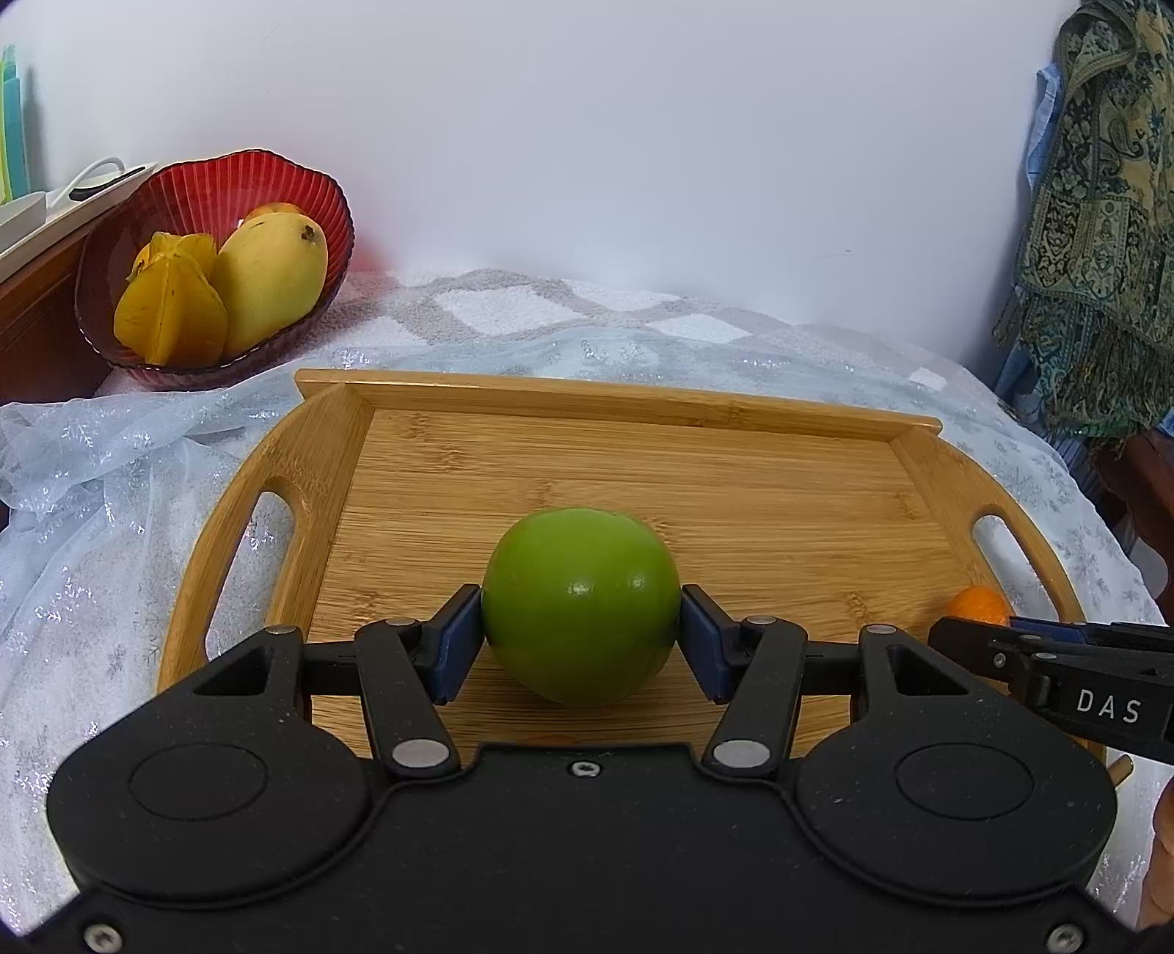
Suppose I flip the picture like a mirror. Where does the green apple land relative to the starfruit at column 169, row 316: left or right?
left
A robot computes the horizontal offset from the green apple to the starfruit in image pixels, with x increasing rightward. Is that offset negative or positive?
negative
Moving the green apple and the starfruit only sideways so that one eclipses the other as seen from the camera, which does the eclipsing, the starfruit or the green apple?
the green apple
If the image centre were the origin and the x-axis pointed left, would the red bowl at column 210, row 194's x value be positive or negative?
positive
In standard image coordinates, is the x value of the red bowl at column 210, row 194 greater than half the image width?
no
